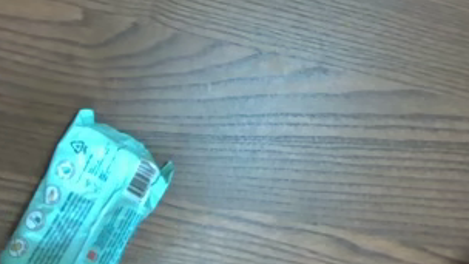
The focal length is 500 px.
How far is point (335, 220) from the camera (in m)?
0.380
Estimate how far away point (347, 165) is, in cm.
38.4
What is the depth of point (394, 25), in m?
0.396
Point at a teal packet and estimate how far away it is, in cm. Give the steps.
Pixel: (105, 182)
Opposite edges: (36, 190), (127, 242)
Span in pixels = √((127 − 36)² + (242 − 190)²) = 105 px
Physical span ≈ 6.8 cm
Distance from the camera = focal length × physical span ÷ span in pixels = 500 × 6.8 ÷ 105 = 32.4 cm
